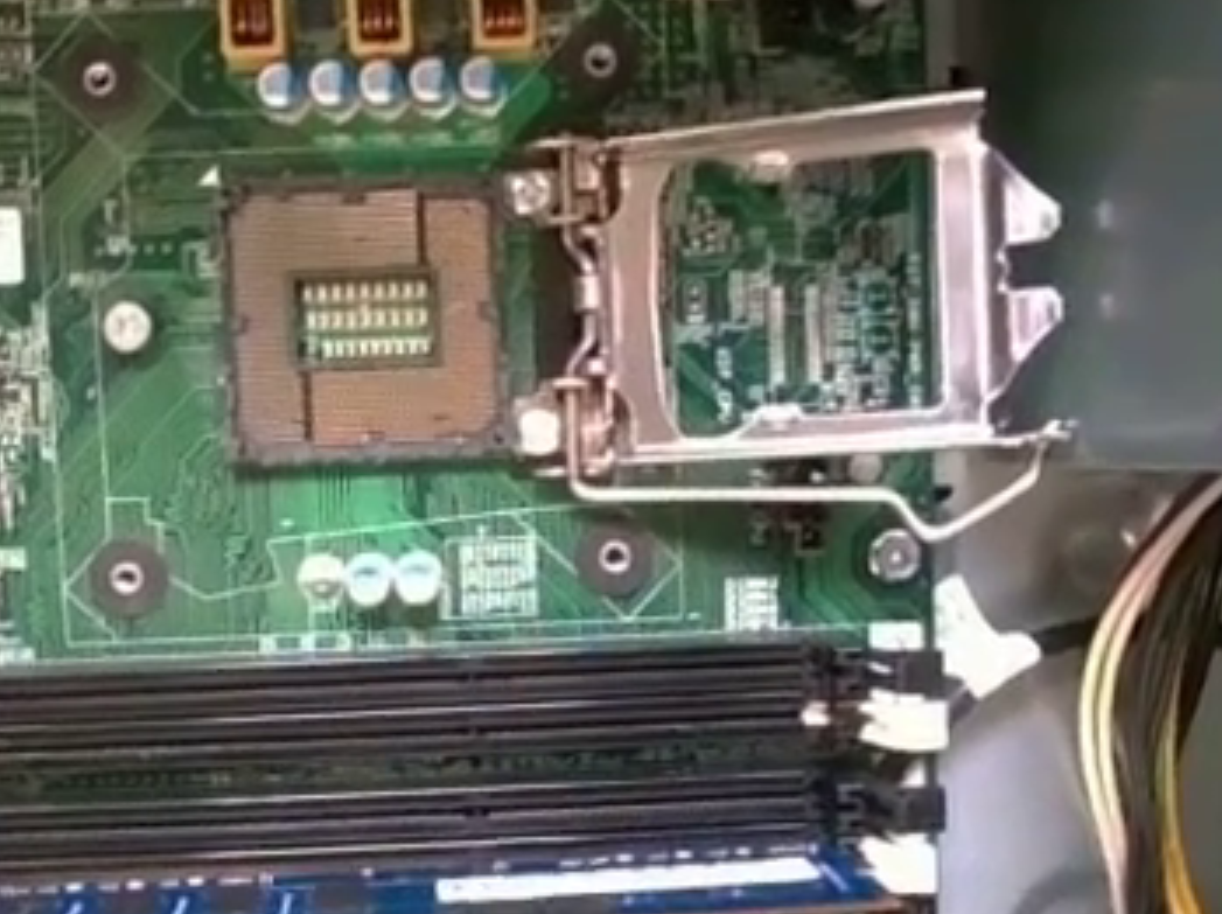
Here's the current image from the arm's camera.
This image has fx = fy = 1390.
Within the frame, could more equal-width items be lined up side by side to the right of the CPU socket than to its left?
yes
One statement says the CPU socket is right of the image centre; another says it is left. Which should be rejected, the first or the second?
the first
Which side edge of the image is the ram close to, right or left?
left
